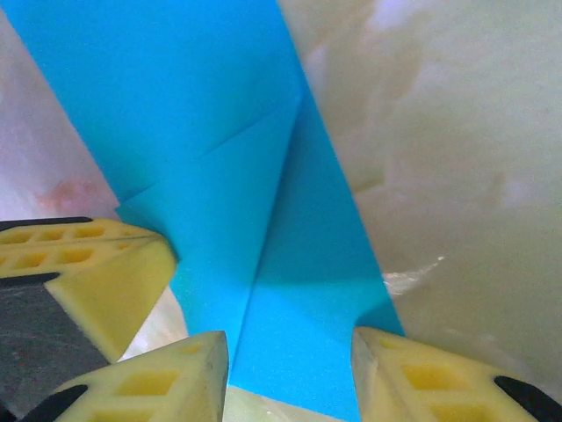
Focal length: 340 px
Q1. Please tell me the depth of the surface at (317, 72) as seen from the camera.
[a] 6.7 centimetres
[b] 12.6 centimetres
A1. [a] 6.7 centimetres

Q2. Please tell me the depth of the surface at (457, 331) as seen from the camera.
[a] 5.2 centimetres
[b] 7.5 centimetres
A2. [b] 7.5 centimetres

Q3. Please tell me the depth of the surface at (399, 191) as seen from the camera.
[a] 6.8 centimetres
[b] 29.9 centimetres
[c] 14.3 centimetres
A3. [a] 6.8 centimetres

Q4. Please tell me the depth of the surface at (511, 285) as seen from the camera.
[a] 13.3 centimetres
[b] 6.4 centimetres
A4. [b] 6.4 centimetres

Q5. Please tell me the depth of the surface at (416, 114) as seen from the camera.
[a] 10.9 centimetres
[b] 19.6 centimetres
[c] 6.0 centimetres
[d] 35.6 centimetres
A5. [c] 6.0 centimetres

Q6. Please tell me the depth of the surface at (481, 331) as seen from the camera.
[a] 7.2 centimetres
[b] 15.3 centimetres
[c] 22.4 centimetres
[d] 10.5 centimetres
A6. [a] 7.2 centimetres

